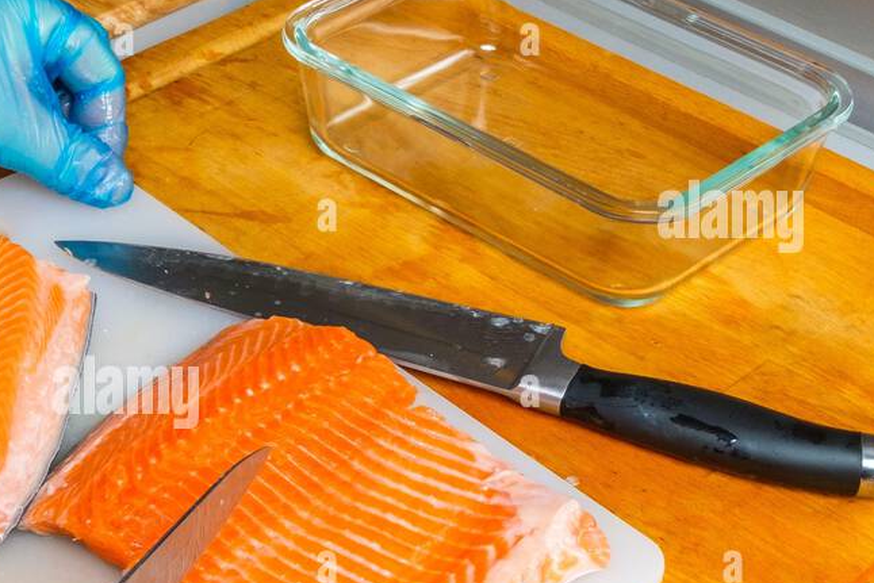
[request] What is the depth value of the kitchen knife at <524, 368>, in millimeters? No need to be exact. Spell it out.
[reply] Eight hundred eighty-one millimetres
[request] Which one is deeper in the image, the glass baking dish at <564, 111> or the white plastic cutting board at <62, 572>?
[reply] The glass baking dish
